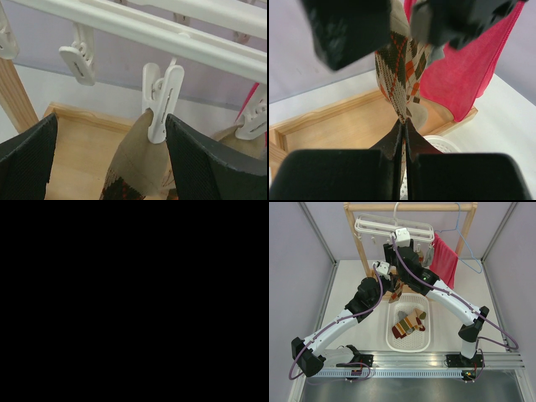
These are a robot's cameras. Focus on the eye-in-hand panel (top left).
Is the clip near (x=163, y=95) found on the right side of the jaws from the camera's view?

yes

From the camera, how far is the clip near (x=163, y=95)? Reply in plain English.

The clip near (x=163, y=95) sits 15.4 cm from the camera.

